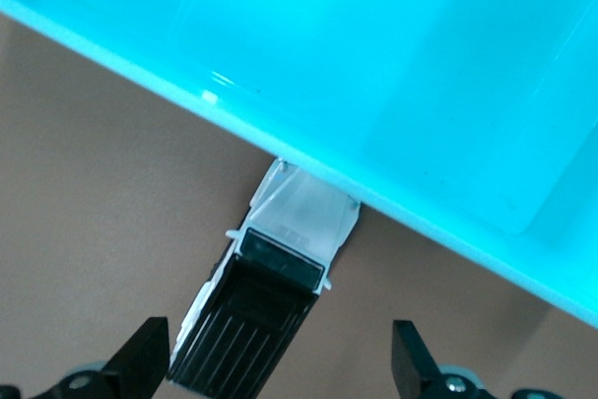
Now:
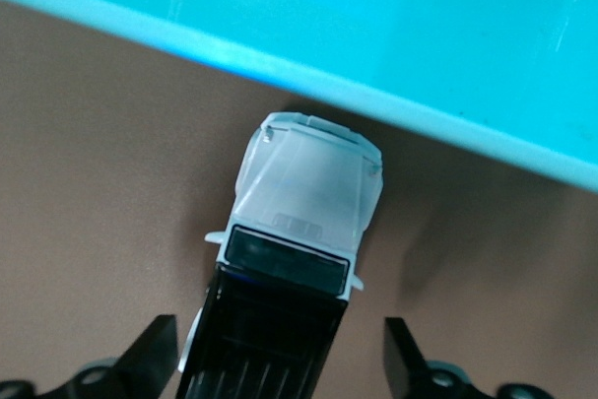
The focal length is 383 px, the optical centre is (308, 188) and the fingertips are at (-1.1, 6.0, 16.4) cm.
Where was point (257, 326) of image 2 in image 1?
[254, 302]
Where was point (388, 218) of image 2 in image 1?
[358, 239]
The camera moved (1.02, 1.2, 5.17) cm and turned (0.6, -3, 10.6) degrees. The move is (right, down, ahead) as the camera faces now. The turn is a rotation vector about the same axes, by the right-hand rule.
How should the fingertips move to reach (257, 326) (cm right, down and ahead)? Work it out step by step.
Match in image 1: (254, 302)
Lens distortion: small
With the camera's turn undone = (254, 302) rotated by (-0.6, 3, -10.6) degrees = (296, 312)
Parallax in x = 296 - 257 = 39 px
Pixels from centre = 296 - 308 = -12 px
Depth = (focal length * move right - pixels from centre * move ahead) / parallax = (383 * 1.02 - (-12) * 5.17) / 39 = (390.66 - (-62.04)) / 39 = 452.7 / 39 = 11.6 cm
Right of the camera = (x - centre x) * depth / focal length = (257 - 308) * 11.6 / 383 = -1.5 cm
Down from the camera = (y - centre y) * depth / focal length = (326 - 188) * 11.6 / 383 = 4.2 cm
From the fingertips = (right, down, depth) - fingertips = (-1.5, 4.2, 11.6) - (-1.1, 6.0, 16.4) = (-0.4, -1.8, -4.8) cm
Would closing now pinch that exact spot? no
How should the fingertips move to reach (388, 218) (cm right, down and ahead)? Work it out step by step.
Match in image 1: (358, 239)
Lens distortion: small, but the shift is too small to rely on once the turn is undone
Depth by eye ~ 16.3 cm
Right of the camera = (x - centre x) * depth / focal length = (388 - 308) * 16.3 / 383 = 3.4 cm
Down from the camera = (y - centre y) * depth / focal length = (218 - 188) * 16.3 / 383 = 1.3 cm
From the fingertips = (right, down, depth) - fingertips = (3.4, 1.3, 16.3) - (-1.1, 6.0, 16.4) = (4.5, -4.7, -0.1) cm
Would closing now pinch that exact spot? no
